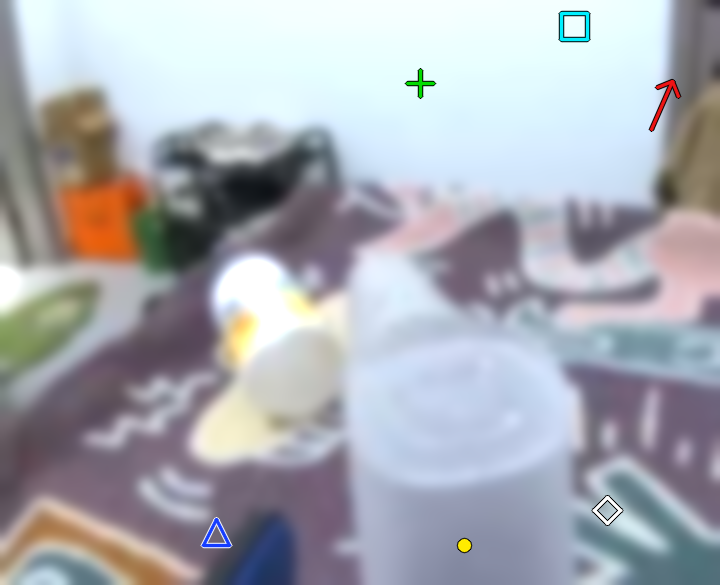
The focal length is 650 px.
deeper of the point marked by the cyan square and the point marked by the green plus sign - The point marked by the green plus sign
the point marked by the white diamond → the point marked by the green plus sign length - 1.70 metres
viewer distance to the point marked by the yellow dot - 0.14 metres
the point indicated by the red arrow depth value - 1.49 metres
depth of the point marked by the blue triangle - 0.31 metres
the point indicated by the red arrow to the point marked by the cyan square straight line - 0.30 metres
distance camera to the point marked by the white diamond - 0.28 metres
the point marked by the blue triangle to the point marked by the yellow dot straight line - 0.21 metres
